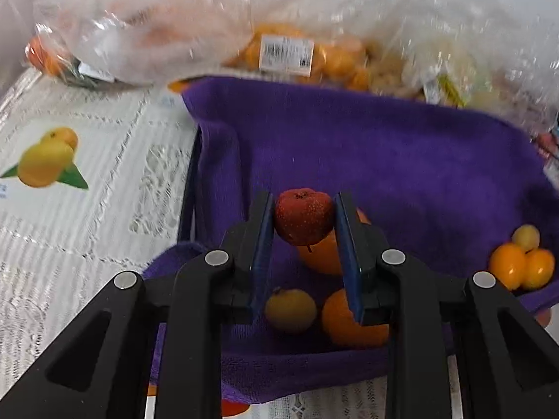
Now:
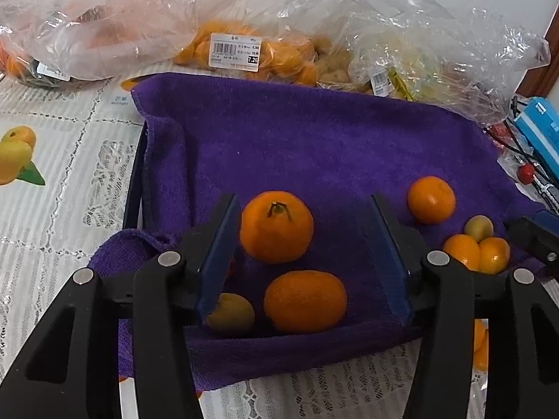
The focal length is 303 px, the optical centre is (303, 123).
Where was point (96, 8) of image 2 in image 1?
[144, 8]
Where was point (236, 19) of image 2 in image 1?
[288, 21]
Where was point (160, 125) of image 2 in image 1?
[214, 130]
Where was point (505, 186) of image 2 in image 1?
[550, 197]
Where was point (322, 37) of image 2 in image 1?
[374, 41]
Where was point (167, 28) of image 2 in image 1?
[220, 30]
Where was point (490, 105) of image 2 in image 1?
[539, 113]
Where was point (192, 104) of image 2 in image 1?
[245, 108]
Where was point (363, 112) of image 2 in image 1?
[415, 119]
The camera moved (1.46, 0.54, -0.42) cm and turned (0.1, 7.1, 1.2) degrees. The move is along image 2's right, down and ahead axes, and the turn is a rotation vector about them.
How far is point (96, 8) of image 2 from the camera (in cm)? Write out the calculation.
Match in image 1: (144, 8)
Lens distortion: too large to triangulate
Depth ≈ 18.2 cm
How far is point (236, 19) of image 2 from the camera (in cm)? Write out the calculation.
Match in image 1: (288, 21)
Lens distortion: too large to triangulate
Depth ≈ 28.2 cm
